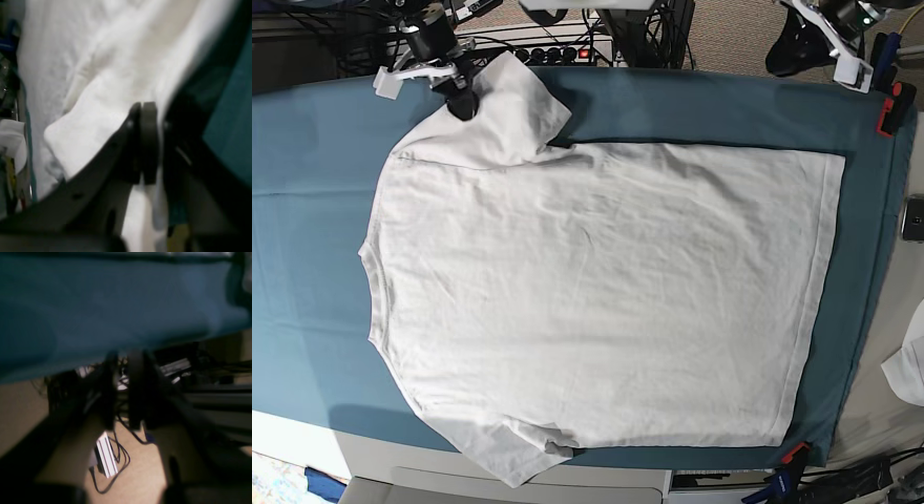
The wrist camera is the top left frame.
viewer distance to the spot at pixel (75, 207) ... 0.055 m
camera-to-spot at pixel (124, 138) distance ... 0.086 m
d(the spot at pixel (71, 222), the spot at pixel (74, 214)) ... 0.002 m
est. distance the spot at pixel (124, 138) to the spot at pixel (110, 153) ... 0.010 m
distant one of the spot at pixel (110, 153), the spot at pixel (71, 222) ... the spot at pixel (110, 153)
viewer distance to the spot at pixel (74, 214) ... 0.052 m
